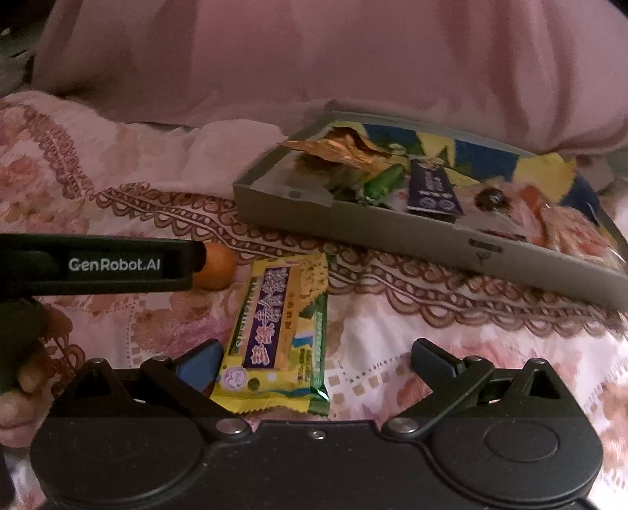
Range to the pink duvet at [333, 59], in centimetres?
roughly 42.2 centimetres
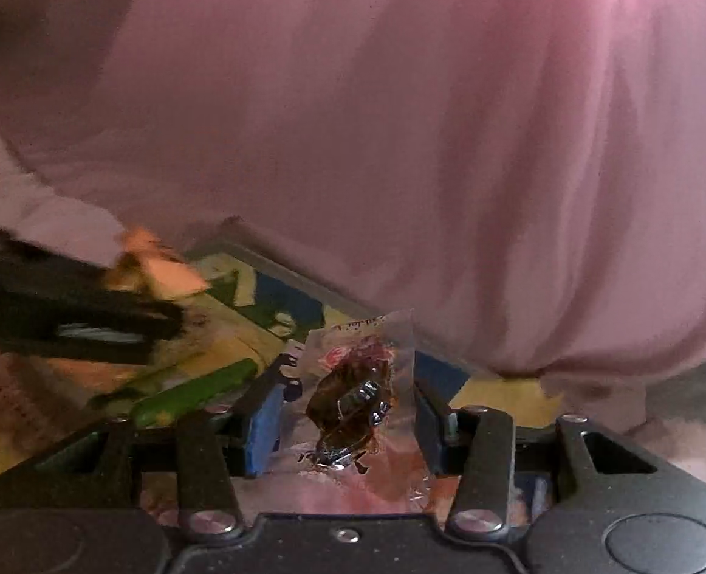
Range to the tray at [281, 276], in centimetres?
roughly 44.2 centimetres
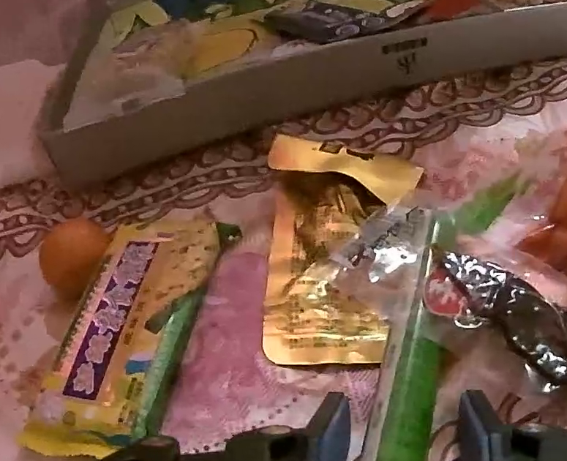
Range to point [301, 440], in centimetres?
roughly 10.1 centimetres
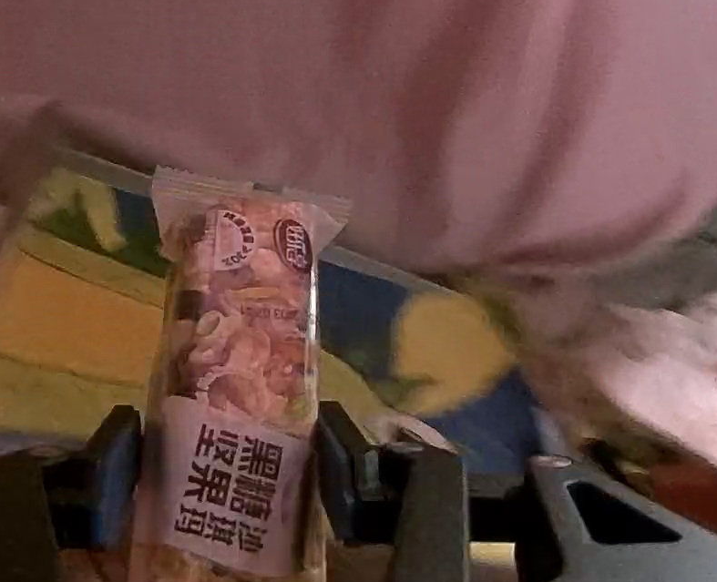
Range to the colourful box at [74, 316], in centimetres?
roughly 32.1 centimetres
